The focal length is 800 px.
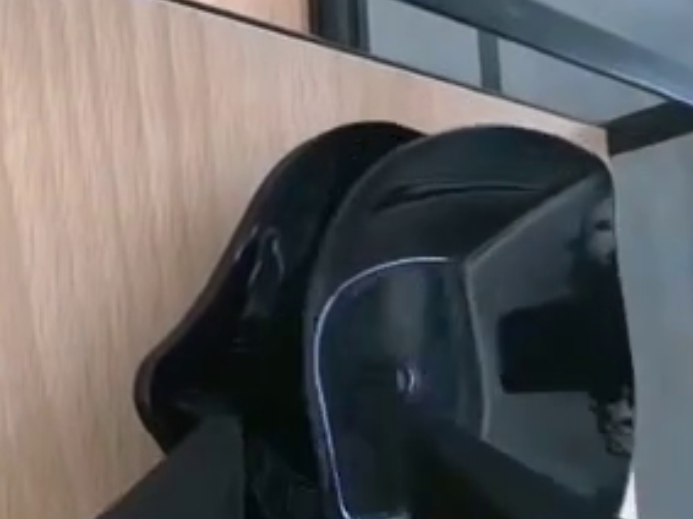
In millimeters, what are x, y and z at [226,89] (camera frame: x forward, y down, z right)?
(162, -34, -25)

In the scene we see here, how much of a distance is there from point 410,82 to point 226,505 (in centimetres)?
14.1

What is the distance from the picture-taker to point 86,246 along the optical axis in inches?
5.34

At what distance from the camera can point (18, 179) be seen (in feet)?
0.422

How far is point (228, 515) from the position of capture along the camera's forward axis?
0.086 metres

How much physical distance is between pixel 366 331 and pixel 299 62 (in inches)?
3.14

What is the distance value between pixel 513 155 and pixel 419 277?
1.23 inches

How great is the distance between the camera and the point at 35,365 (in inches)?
4.95

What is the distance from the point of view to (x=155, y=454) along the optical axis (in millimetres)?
138

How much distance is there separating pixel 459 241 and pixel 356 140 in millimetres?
24

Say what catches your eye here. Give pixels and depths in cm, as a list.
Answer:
- rounded black plate (228, 351): 12.3 cm
- glossy black squarish mini plate (486, 304): 13.4 cm

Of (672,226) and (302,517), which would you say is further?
(672,226)

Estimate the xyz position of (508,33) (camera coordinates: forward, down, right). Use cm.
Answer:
(17.0, -4.5, 3.2)

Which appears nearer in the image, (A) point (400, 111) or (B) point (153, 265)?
(B) point (153, 265)

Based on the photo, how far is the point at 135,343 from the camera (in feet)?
0.457

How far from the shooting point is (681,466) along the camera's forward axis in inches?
95.22

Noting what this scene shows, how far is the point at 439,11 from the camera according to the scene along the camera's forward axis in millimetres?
157

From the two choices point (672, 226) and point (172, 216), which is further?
point (672, 226)
